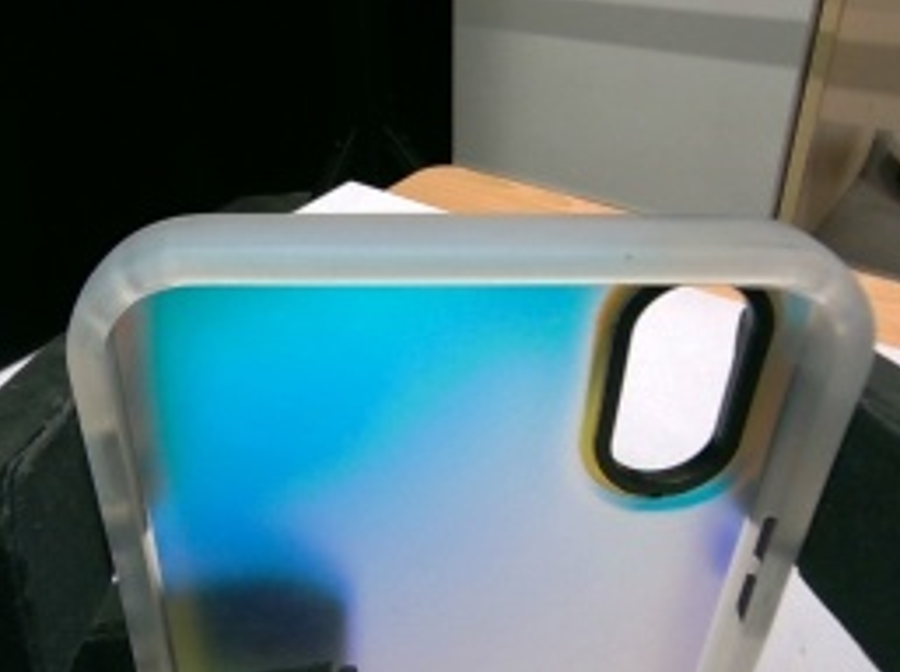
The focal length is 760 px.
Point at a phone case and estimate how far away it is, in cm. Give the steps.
Position in the image: (379, 509)
Edge pixels: (92, 470), (828, 470)
Span in the image = 828 - 92 = 736 px
True span ≈ 7.1 cm
Distance = focal length · true span / span in the image = 760 · 7.1 / 736 = 7.3 cm
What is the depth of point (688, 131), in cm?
143.1
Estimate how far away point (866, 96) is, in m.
1.236
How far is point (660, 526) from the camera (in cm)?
8.0
